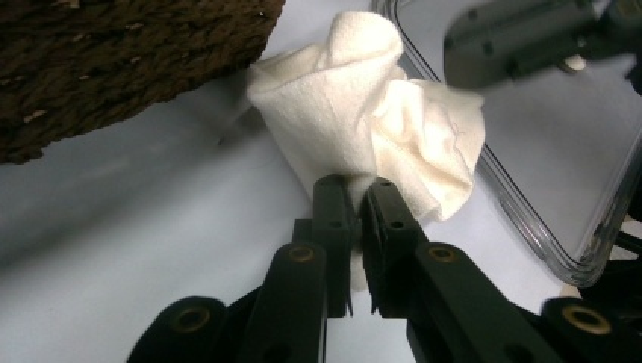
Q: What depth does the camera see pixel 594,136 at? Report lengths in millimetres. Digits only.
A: 228
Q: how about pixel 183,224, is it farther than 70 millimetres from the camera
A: yes
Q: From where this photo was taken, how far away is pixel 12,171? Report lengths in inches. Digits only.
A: 3.7
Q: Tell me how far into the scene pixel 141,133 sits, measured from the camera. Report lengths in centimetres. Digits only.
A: 11.1
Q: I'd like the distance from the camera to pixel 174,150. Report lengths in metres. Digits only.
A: 0.114
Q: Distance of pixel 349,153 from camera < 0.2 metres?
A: yes
